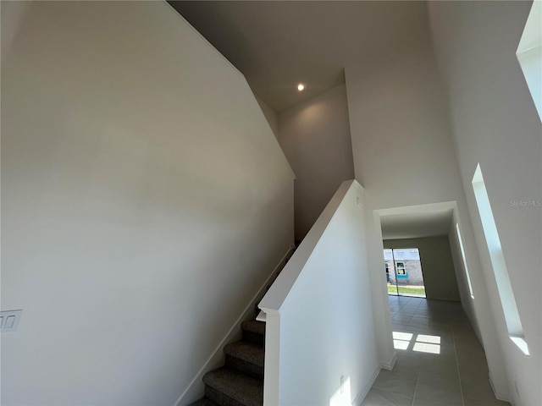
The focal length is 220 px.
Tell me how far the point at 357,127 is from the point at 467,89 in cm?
184

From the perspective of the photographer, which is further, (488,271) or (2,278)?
(488,271)

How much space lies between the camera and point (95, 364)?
4.67ft

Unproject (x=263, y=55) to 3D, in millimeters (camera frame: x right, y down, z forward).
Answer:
(-125, -2565, 3807)

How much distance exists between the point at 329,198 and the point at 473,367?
115 inches

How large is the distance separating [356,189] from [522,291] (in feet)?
5.88

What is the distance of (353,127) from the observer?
3.58m

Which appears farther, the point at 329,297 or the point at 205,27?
the point at 205,27

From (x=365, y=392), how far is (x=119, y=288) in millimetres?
2533

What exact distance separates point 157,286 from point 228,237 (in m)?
0.83

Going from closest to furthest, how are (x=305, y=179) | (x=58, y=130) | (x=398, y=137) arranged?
(x=58, y=130), (x=398, y=137), (x=305, y=179)

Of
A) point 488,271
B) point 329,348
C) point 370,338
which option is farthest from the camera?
point 370,338

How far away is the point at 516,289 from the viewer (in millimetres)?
1396

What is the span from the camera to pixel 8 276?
1165mm

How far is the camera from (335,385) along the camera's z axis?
1748mm

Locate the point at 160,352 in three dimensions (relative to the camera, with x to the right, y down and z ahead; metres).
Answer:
(-0.87, 1.18, 1.73)

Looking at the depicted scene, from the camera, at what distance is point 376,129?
3.34 m

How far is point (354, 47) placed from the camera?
3588 mm

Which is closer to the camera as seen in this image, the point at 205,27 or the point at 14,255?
the point at 14,255

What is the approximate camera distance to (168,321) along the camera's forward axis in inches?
71.2

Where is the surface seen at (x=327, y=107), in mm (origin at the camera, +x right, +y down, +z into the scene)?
(1160, -1962, 4516)

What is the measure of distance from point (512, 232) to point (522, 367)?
110cm

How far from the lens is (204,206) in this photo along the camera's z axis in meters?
2.21
